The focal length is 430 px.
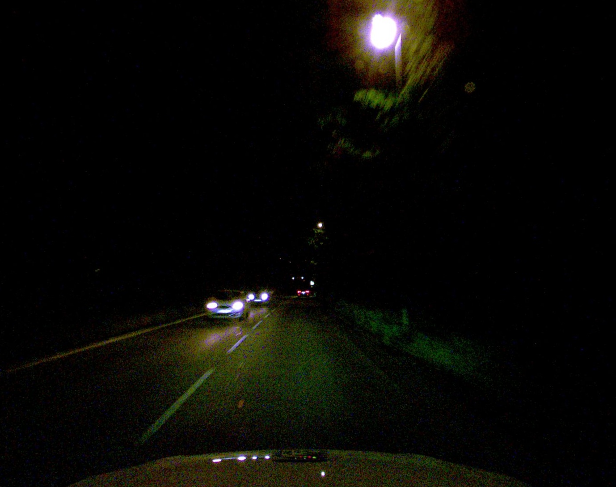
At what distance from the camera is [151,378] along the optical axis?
7.24 meters

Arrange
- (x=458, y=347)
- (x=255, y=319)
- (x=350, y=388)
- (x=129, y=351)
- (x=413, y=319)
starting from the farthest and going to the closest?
(x=255, y=319)
(x=413, y=319)
(x=129, y=351)
(x=458, y=347)
(x=350, y=388)

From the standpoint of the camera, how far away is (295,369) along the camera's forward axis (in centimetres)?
790

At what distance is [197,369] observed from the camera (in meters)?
7.95

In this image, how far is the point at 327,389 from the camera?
6.35 m

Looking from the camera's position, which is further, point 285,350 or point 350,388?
point 285,350

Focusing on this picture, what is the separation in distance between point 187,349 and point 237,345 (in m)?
1.39

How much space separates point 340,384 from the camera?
6.70 meters

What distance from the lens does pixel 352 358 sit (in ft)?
30.0

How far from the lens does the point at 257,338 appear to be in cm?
1282

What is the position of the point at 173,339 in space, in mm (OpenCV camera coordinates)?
(-4082, 2859, 12765)

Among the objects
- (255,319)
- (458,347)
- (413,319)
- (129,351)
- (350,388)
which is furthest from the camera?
(255,319)

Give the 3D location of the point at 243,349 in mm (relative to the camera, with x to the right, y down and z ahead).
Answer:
(-1581, 2593, 10491)

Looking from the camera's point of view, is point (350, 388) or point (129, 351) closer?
point (350, 388)

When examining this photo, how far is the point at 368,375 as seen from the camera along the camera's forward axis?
738 centimetres

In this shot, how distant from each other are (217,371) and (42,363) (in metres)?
4.01

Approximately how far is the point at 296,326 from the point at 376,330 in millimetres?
5322

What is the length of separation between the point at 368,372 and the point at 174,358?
14.6 feet

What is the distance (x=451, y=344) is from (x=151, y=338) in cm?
918

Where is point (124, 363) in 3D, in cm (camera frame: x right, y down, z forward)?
(-380, 245, 862)

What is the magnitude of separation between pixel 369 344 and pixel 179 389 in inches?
242

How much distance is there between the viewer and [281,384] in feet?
22.2
